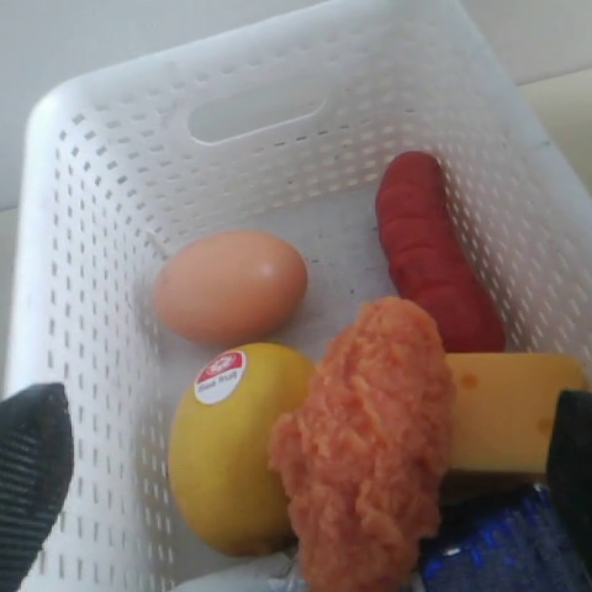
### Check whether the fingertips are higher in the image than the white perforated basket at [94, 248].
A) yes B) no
B) no

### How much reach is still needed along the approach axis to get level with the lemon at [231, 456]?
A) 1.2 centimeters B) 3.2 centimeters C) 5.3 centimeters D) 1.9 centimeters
B) 3.2 centimeters

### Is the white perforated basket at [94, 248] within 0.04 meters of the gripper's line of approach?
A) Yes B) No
B) No

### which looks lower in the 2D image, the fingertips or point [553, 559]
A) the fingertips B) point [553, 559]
B) point [553, 559]

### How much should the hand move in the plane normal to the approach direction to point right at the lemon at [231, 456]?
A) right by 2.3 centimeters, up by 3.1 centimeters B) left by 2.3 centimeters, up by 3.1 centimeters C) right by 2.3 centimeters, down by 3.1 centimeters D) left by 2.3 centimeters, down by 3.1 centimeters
D) left by 2.3 centimeters, down by 3.1 centimeters

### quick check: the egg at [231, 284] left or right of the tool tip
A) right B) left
B) left

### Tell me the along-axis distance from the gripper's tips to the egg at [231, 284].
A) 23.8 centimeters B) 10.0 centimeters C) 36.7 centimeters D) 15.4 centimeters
B) 10.0 centimeters

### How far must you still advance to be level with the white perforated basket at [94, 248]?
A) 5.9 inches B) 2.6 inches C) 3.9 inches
C) 3.9 inches

